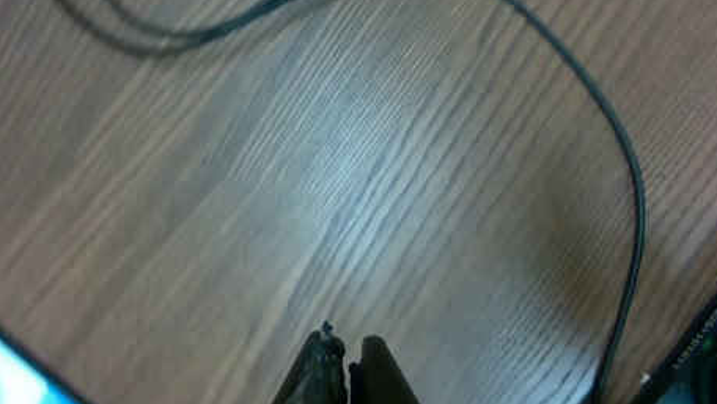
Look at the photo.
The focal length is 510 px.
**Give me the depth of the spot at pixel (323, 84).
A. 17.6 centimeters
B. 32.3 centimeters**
B

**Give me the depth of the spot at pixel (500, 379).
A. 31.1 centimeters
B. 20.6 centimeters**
A

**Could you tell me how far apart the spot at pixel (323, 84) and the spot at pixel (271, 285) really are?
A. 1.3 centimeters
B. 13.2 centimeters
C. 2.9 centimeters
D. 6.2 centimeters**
B

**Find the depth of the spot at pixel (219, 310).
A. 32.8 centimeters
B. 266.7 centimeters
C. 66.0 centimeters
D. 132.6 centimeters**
A

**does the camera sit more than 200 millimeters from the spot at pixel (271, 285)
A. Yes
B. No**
A

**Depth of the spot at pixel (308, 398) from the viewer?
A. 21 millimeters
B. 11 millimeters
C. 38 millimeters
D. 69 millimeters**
D

